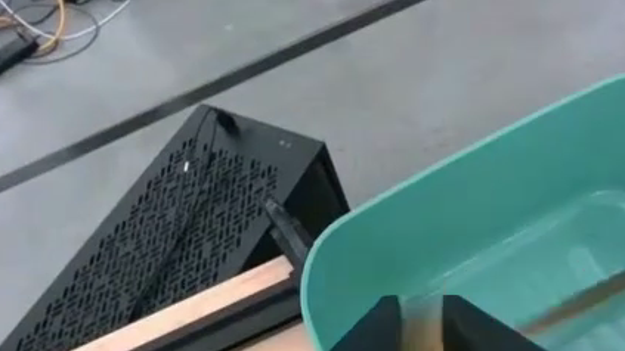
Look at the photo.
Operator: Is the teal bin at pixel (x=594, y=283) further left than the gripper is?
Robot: No
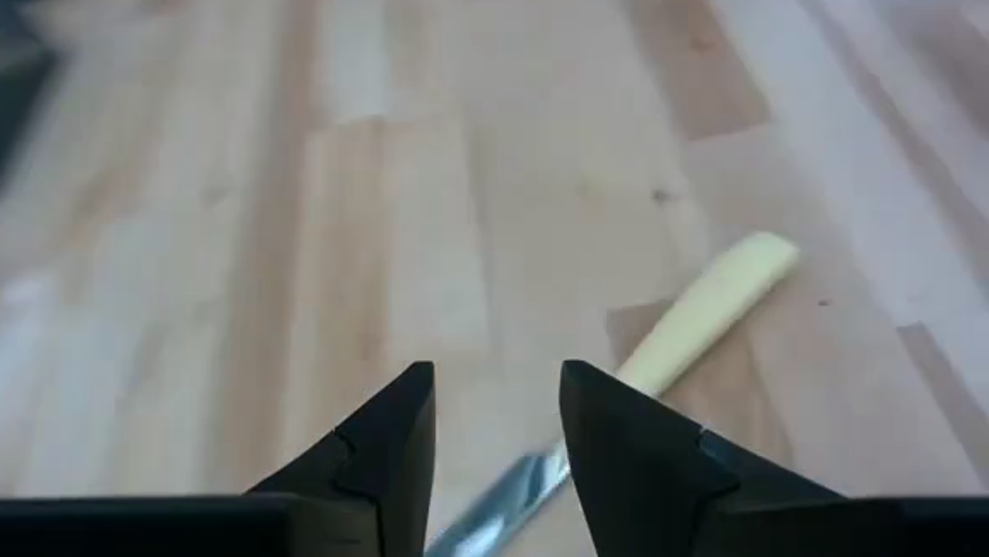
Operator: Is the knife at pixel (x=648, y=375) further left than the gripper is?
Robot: No
